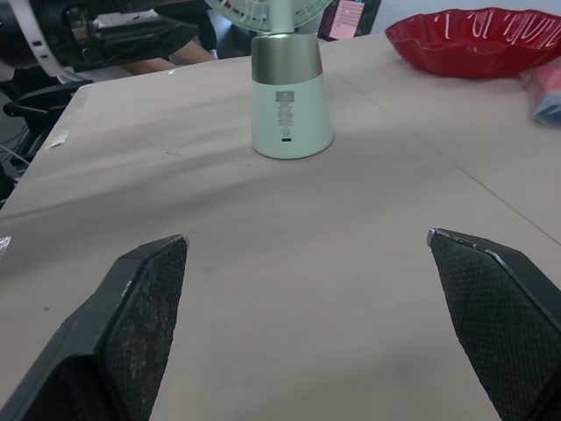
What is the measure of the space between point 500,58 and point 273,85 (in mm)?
291

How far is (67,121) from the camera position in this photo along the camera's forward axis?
45.8cm

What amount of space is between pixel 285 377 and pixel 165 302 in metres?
0.097

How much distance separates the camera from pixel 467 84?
0.429 m

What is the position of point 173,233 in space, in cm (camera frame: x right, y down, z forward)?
(-7.6, 1.3, 24.6)

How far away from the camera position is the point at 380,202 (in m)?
0.257

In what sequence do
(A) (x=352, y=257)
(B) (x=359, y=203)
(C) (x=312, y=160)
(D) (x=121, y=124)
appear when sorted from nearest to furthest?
(A) (x=352, y=257), (B) (x=359, y=203), (C) (x=312, y=160), (D) (x=121, y=124)

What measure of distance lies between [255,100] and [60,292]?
217 mm

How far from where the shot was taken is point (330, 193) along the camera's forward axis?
0.889 ft

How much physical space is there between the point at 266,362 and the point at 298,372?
1.6cm

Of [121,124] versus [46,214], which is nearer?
[46,214]

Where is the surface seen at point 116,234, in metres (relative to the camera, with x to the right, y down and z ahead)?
(-0.120, 0.014, 0.253)

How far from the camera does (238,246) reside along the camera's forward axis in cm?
23.0

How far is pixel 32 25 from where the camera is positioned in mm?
233

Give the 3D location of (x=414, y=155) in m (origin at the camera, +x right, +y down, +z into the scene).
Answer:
(0.118, -0.052, 0.307)

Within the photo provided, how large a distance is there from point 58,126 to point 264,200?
0.341 metres

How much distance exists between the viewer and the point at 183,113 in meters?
0.432

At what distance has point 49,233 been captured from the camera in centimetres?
26.2

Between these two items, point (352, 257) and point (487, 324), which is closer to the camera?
point (487, 324)

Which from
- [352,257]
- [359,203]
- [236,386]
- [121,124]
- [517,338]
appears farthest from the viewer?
[121,124]

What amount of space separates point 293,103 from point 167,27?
0.369 feet

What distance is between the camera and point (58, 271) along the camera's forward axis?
0.750ft

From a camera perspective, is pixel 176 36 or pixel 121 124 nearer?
pixel 176 36
